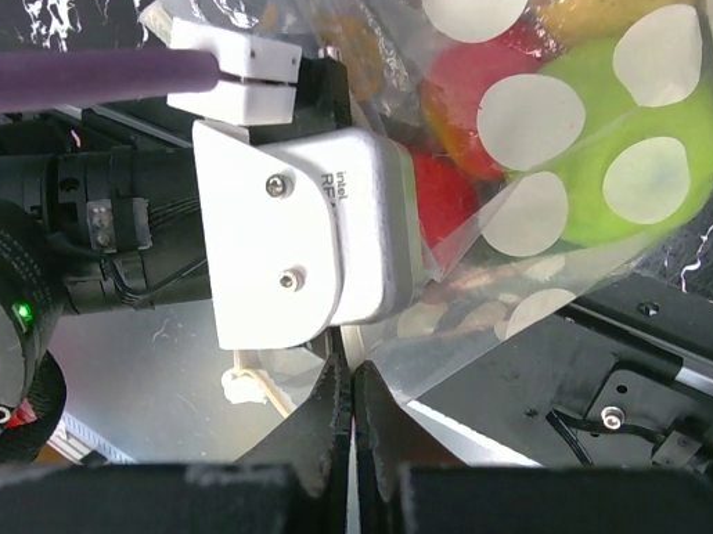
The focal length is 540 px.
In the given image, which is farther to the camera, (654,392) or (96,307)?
(654,392)

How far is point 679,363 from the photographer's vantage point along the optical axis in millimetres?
313

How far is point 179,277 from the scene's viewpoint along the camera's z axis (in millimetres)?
185

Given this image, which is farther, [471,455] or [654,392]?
[471,455]

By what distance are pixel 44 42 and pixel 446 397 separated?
0.460 meters

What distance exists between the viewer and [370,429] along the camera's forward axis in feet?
0.308

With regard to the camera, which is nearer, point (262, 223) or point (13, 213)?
point (262, 223)

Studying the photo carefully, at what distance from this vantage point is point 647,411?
32.3 cm

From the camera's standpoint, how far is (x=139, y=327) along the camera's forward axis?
58.0cm

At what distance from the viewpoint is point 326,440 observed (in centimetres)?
8.8

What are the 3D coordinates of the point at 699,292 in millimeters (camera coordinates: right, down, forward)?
(188, 14, 292)

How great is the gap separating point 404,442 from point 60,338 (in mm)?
714

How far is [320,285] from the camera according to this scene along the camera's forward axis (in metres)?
0.117

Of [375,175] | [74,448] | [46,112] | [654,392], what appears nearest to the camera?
[375,175]

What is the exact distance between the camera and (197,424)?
0.597 meters

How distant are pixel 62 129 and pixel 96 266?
392 mm

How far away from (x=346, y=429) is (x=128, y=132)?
44.8 cm

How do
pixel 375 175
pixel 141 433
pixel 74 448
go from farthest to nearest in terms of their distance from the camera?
1. pixel 74 448
2. pixel 141 433
3. pixel 375 175

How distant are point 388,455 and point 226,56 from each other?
0.271ft

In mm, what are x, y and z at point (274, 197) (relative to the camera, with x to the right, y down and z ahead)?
(-17, -15, 115)

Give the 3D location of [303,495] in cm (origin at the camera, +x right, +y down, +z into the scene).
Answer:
(-0.4, 1.7, 4.0)

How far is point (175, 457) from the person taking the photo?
0.653 meters
